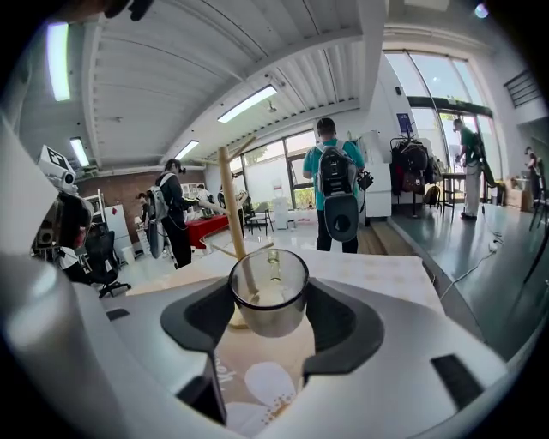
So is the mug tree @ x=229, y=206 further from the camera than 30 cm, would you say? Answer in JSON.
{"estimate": false}

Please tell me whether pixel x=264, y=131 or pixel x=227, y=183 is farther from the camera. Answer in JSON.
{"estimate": "pixel x=264, y=131"}

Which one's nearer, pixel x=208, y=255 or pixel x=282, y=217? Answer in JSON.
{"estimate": "pixel x=208, y=255"}

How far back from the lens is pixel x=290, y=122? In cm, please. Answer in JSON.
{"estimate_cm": 288}

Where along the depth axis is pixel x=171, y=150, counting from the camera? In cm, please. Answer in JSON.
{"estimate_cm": 273}

